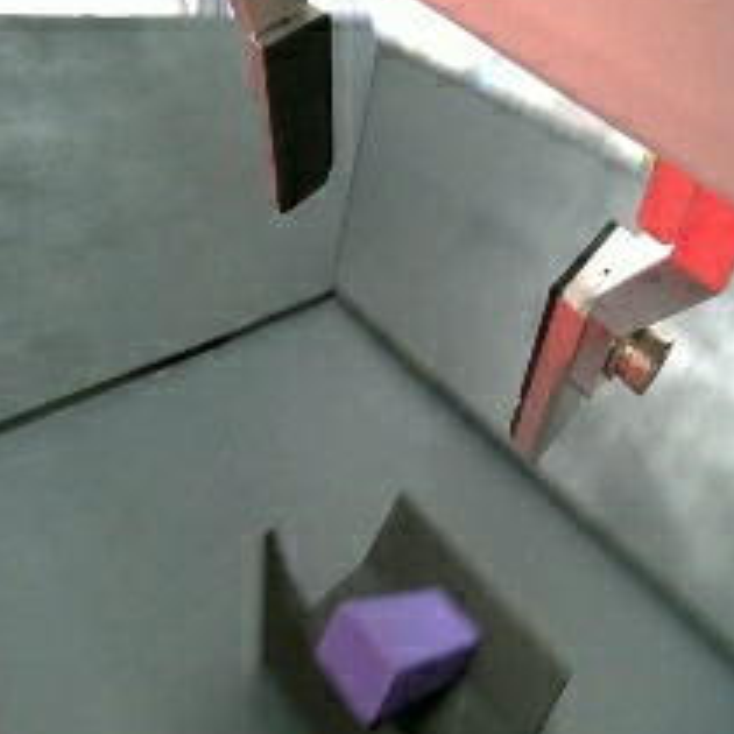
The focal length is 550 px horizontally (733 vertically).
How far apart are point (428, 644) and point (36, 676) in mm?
194

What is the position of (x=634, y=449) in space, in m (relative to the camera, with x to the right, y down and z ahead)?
(0.190, 0.044, 0.384)

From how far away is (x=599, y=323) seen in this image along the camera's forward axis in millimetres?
100

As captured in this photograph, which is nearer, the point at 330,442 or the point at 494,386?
the point at 330,442

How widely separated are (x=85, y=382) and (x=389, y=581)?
0.798 feet

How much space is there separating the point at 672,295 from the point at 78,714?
28.6 centimetres

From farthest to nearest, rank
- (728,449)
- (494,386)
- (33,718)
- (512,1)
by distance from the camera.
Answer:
(494,386), (728,449), (33,718), (512,1)

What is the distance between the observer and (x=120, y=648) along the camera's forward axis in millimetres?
281

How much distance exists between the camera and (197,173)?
461 millimetres

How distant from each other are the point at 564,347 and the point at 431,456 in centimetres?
31.5

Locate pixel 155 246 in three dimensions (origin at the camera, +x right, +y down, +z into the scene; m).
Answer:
(-0.166, -0.071, 0.433)

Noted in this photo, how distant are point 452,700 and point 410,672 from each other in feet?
0.256

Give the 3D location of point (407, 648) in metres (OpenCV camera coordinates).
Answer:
(0.017, 0.088, 0.225)

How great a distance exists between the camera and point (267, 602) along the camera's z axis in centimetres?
26.1

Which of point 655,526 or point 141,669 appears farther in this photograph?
point 655,526

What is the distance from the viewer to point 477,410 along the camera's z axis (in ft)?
1.439

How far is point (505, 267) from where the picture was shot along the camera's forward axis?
0.466 metres

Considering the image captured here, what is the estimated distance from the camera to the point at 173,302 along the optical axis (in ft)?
1.435

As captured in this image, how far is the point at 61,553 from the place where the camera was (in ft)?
1.022

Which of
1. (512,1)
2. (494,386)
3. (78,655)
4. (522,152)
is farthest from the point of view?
(522,152)

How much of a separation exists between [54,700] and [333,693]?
0.141 m

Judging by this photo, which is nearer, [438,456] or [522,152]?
[438,456]

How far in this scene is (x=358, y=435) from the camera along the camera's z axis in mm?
418
